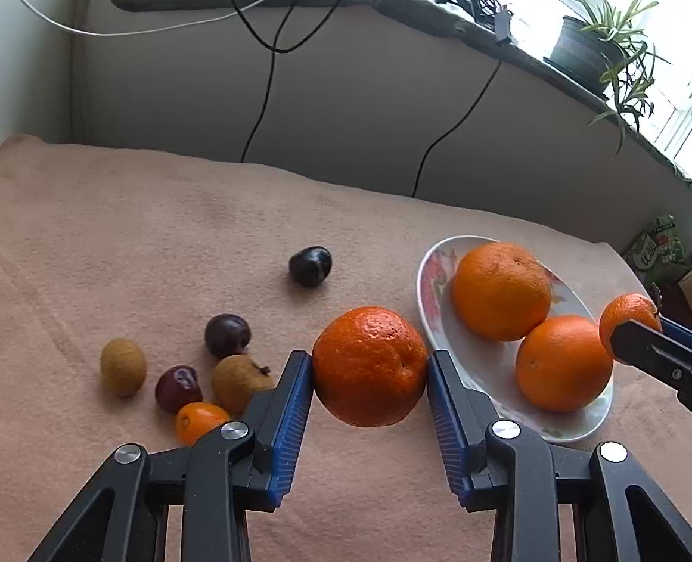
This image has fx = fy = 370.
1. Guess how far the peach cloth at (80, 240) is from the lens. (in mm)
Approximately 200 mm
2. Tell me the distance from the camera to the kumquat at (199, 420). (in mm)
Approximately 140 mm
3. Please tell me the depth of the tangerine at (370, 365) as seen from the camera. (in mm)
Approximately 107 mm
4. The flowered plate at (437, 270) and the surface at (451, 76): which one is nearer to the camera?
The flowered plate at (437, 270)
5. Would the surface at (81, 242) be more than 90 mm from the camera in this shot? (Y/N)
Y
